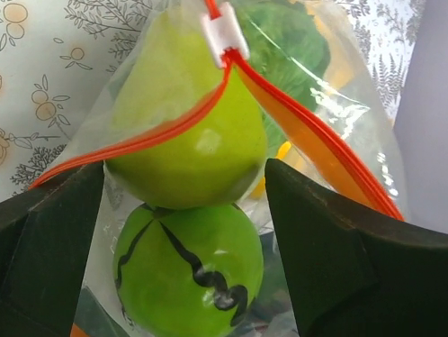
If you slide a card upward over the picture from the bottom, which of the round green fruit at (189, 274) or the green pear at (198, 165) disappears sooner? The round green fruit
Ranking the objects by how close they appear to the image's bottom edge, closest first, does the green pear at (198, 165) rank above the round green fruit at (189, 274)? No
